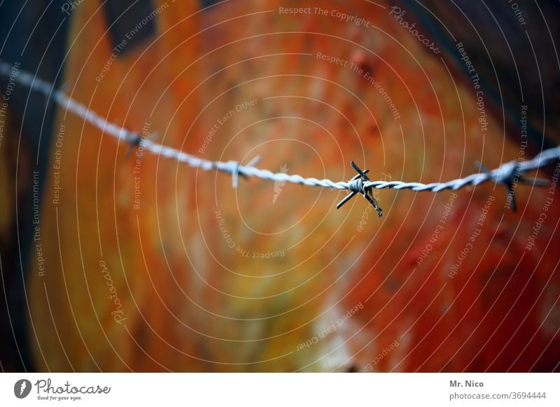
Roughly how long would you say the wire twist knot located at (360,189) is (centimeters)?

3.2 cm.

distance camera the wire twist knot located at (360,189)
(in centimeters)

47.2 cm.

